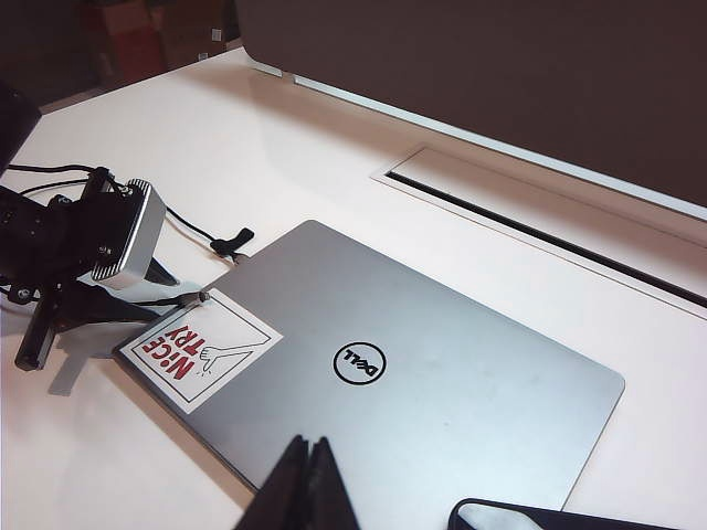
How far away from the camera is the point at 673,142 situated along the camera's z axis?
1.694ft

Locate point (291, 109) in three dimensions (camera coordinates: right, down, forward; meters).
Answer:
(-0.107, -0.239, 0.781)

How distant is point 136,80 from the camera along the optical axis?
262.1cm

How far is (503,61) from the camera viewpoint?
583 mm

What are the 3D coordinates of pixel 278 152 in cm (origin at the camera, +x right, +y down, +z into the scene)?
(-10.9, -14.9, 67.9)

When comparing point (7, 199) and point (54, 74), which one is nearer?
point (7, 199)

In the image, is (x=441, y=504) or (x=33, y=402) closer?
(x=441, y=504)

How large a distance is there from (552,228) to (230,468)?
1.316 ft

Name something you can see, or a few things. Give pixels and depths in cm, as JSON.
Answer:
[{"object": "strap", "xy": [223, 244], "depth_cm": 51.0}, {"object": "red-lettered sticker", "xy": [199, 349], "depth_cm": 39.5}]

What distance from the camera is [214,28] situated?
2.78 m

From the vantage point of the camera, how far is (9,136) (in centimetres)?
31.1

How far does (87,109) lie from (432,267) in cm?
62.8

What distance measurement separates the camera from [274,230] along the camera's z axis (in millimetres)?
546

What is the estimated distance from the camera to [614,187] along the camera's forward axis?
0.60m

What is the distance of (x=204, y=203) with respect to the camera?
0.59 meters

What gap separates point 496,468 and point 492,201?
0.34 meters

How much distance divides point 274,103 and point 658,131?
0.54 m
